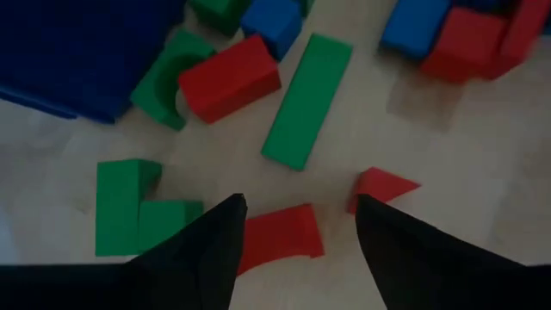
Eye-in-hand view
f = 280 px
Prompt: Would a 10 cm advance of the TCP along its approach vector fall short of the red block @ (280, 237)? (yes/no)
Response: no

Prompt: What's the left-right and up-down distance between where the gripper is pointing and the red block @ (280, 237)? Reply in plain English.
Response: Move 0.9 cm to the left and 4.6 cm down.

